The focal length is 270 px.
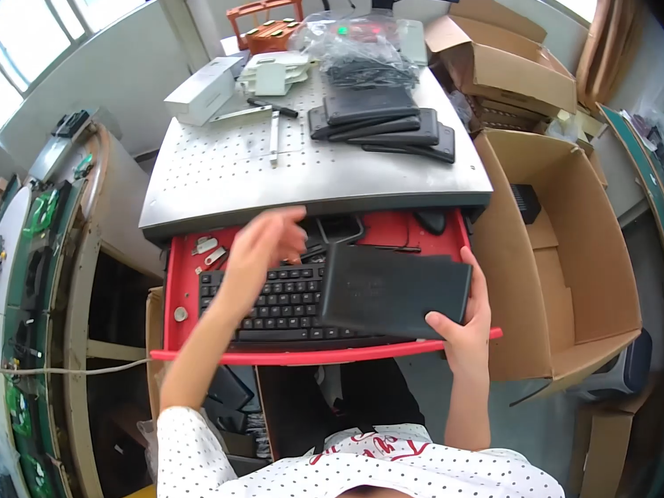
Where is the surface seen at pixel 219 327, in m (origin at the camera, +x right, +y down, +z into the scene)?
(-0.122, 0.085, 0.268)

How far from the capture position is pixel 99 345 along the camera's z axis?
1.758 ft

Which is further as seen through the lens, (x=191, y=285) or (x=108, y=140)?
(x=108, y=140)

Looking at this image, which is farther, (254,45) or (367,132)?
(254,45)

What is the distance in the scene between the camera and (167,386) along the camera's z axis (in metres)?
0.27

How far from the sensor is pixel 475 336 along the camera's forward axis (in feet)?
0.81

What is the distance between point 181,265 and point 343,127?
0.40 metres

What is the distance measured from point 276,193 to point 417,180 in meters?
0.23

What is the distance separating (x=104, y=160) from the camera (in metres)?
0.67

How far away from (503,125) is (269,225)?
126.1cm

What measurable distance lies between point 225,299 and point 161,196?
12.42 inches

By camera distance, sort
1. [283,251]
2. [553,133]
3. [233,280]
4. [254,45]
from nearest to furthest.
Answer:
1. [233,280]
2. [283,251]
3. [254,45]
4. [553,133]

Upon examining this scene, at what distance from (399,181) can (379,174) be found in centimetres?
3.4

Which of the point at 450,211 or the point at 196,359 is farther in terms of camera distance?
the point at 450,211

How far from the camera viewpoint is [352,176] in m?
0.42

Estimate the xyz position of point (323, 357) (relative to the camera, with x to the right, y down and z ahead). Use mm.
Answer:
(-11, 156, 369)

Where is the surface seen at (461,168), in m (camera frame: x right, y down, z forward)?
(0.230, -0.144, 0.428)

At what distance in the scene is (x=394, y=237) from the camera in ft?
1.53

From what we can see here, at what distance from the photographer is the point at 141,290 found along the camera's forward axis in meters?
1.24

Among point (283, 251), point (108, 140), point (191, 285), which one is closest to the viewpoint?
point (283, 251)

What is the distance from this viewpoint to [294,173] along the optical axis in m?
0.43

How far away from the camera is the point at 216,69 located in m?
0.47

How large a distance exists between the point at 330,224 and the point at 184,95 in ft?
1.36
